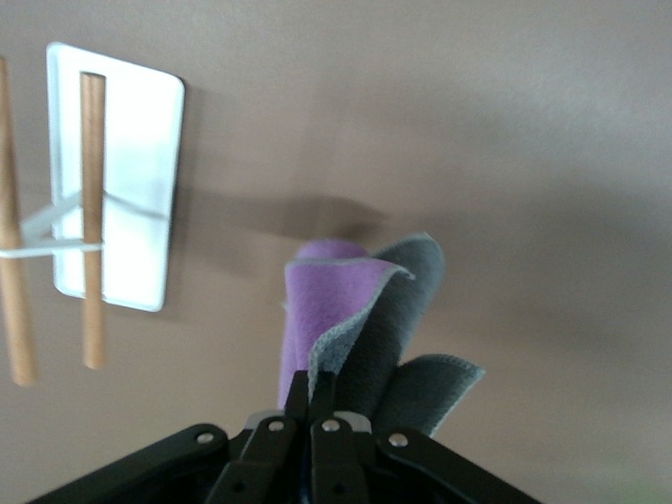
**The rack at x=117, y=232 and the spot at pixel x=111, y=331: distance (centimetres)?**
12.8cm

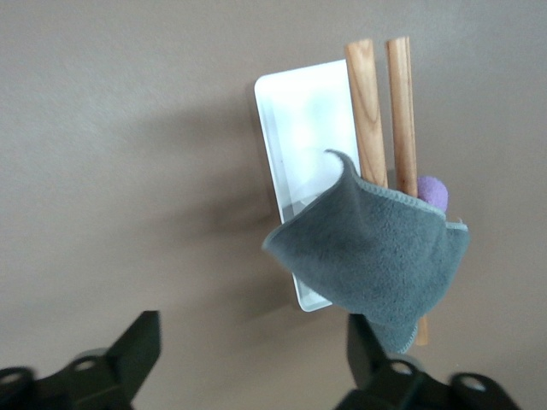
**The towel at x=376, y=255 and the rods at x=367, y=102: distance (centimetres)?**
9.3cm

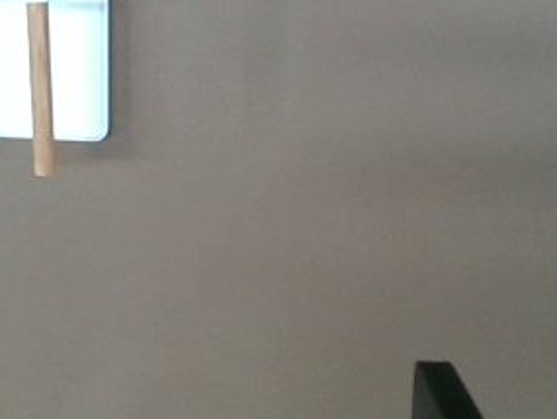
**The spot at pixel x=151, y=367 and the spot at pixel x=245, y=87: distance (centimetres)?**
26.3cm

